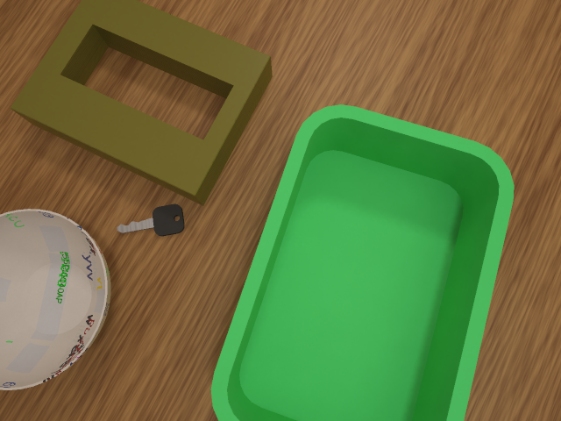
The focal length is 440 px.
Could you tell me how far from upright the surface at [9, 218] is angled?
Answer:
13°
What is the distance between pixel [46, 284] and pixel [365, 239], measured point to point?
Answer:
202 millimetres
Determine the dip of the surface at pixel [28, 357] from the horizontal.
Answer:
50°
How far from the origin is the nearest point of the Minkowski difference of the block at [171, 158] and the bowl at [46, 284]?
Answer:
46 millimetres
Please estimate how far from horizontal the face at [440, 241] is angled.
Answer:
0°
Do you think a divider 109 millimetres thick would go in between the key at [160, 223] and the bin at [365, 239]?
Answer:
No
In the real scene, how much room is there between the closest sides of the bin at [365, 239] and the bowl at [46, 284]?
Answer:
67 millimetres
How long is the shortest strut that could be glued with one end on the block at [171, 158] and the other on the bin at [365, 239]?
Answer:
43 millimetres
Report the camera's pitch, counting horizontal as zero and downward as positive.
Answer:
77°
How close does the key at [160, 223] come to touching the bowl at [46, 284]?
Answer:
23 millimetres
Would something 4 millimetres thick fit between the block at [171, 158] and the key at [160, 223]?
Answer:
Yes
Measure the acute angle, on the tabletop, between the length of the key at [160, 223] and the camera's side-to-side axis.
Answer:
10°
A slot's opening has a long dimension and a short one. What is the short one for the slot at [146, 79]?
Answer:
41 millimetres
